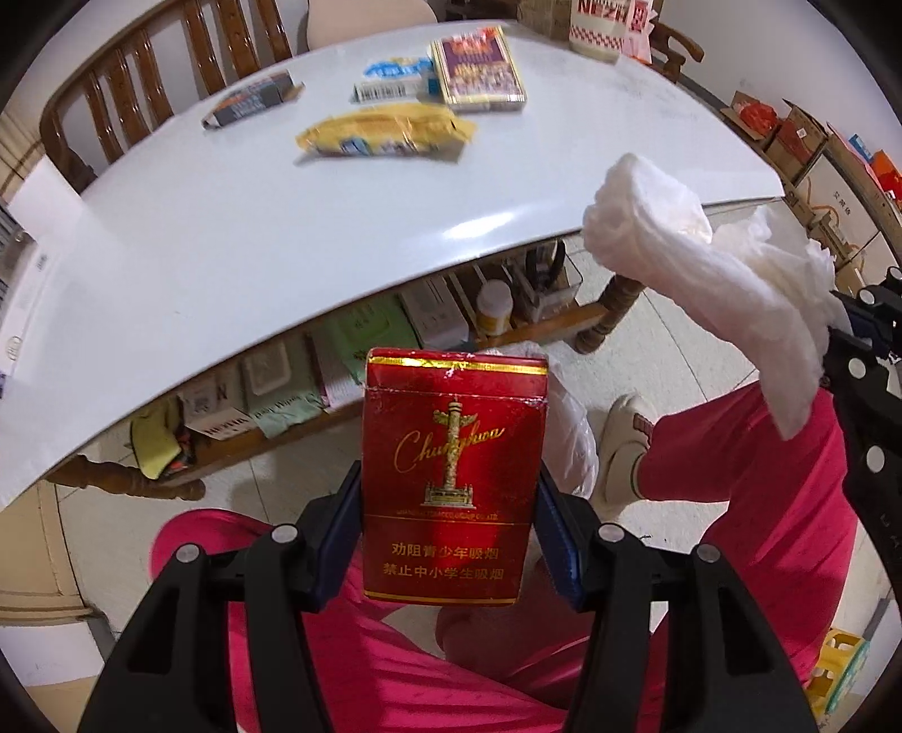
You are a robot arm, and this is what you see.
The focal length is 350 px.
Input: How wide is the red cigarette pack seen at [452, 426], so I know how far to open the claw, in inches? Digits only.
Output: 2.1
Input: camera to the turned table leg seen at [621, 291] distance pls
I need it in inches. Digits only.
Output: 18.9
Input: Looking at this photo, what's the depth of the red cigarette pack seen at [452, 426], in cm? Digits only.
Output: 10.0
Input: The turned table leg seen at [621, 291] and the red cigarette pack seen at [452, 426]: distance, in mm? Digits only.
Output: 490
